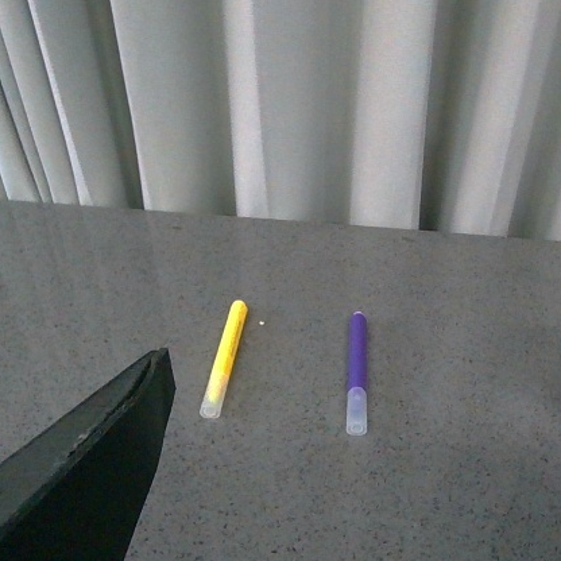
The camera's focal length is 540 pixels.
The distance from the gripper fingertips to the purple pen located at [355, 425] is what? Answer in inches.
12.5
